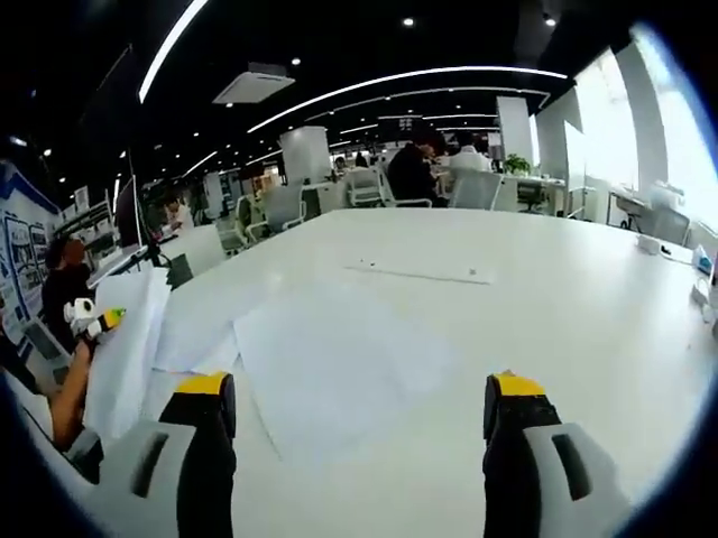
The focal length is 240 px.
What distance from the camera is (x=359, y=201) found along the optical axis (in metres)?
3.511

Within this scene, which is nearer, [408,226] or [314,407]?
[314,407]

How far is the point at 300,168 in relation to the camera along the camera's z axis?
6168mm

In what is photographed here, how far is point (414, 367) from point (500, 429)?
0.172m

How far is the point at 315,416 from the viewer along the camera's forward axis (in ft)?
0.622

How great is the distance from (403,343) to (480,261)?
10.75 inches

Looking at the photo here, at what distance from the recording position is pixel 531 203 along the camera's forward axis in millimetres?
3031

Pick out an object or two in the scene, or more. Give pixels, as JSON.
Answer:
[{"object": "white table", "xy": [583, 303]}]

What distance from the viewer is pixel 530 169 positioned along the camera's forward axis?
2409 mm

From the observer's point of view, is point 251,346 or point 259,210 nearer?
point 251,346

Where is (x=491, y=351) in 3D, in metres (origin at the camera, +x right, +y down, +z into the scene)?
(0.149, 0.089, 0.226)

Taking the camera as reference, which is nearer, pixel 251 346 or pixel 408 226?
pixel 251 346

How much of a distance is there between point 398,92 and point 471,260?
17.612ft

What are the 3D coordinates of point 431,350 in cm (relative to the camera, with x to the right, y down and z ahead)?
(8.1, 8.9, 24.9)

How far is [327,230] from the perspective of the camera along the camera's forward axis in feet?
2.683

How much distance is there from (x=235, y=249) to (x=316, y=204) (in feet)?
5.521

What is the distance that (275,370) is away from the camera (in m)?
0.249

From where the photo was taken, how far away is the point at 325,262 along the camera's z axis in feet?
1.762
